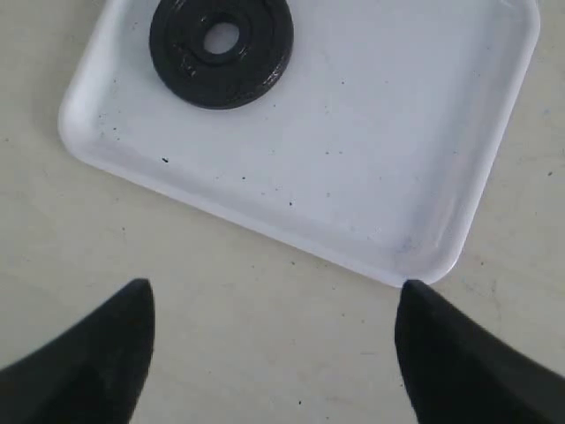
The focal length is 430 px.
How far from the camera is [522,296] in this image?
246mm

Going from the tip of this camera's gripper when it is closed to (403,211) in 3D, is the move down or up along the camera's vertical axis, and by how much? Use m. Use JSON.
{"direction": "up", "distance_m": 0.021}

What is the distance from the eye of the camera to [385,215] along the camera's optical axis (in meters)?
0.262

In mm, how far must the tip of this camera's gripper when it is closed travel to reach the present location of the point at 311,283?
145

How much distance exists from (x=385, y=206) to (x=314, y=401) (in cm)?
12.1

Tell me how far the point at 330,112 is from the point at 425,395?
0.199 meters

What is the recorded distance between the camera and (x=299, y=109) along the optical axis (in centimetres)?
27.7

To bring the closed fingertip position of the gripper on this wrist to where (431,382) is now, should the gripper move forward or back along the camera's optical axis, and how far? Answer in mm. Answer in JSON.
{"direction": "back", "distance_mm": 23}

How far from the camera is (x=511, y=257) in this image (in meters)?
0.250

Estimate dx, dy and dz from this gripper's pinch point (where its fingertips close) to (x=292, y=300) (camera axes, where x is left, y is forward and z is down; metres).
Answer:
(-0.007, 0.142, 0.032)

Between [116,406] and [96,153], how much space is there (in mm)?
225

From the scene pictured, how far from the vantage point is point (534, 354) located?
9.52 inches

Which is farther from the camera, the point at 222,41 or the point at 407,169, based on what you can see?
the point at 222,41

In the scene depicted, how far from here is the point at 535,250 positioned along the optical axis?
0.817ft

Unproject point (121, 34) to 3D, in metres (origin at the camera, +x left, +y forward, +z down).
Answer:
(0.109, 0.300, -0.109)

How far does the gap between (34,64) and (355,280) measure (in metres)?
0.264

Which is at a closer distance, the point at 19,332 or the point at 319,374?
the point at 319,374

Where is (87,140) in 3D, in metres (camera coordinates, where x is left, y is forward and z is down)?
(0.129, 0.292, -0.035)

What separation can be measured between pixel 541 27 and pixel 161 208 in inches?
10.22

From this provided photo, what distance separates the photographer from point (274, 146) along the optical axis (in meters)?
0.276

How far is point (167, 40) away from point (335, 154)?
0.130 metres

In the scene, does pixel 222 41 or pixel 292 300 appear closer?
pixel 292 300

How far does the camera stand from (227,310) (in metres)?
0.266

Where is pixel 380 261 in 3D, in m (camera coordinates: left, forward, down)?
(-0.059, 0.257, 0.040)

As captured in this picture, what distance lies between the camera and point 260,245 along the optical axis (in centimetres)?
26.9
